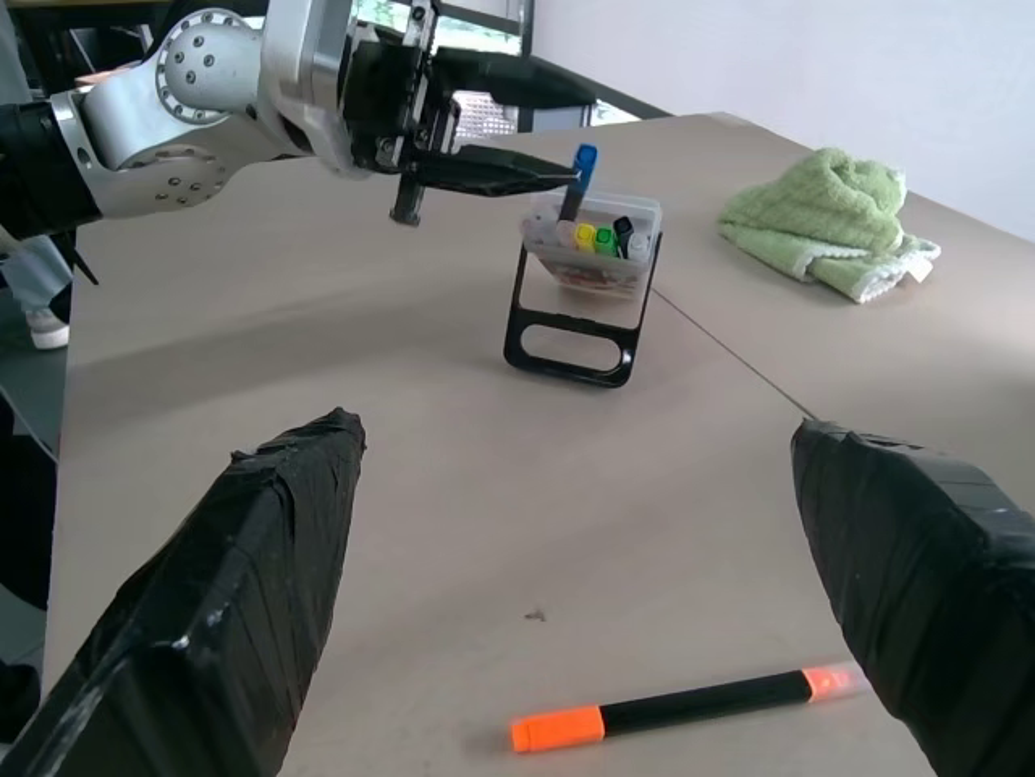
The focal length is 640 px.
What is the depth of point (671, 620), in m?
0.25
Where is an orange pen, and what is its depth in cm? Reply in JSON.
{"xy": [584, 724], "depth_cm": 21.4}
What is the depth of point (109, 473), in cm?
30.8
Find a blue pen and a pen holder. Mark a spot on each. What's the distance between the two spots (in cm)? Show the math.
Blue pen: at (587, 152), depth ≈ 29.3 cm
Pen holder: at (584, 274), depth ≈ 37.5 cm
Offset across the image ≈ 4.3 cm
Depth offset = 37.5 - 29.3 = 8.2 cm
Distance = √(offset across the image² + depth offset²) = √(4.3² + 8.2²) = 9.3 cm
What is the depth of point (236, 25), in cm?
29.0
